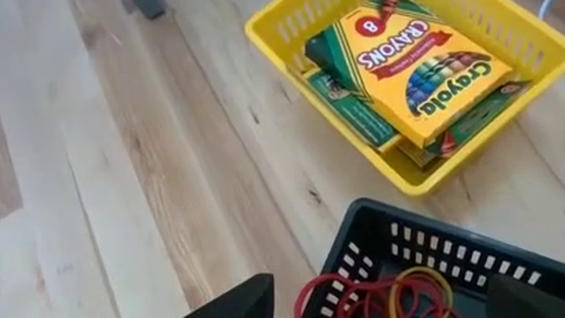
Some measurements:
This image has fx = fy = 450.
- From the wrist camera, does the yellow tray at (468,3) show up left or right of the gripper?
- Right
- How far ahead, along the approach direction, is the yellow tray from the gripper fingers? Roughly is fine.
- 19 centimeters
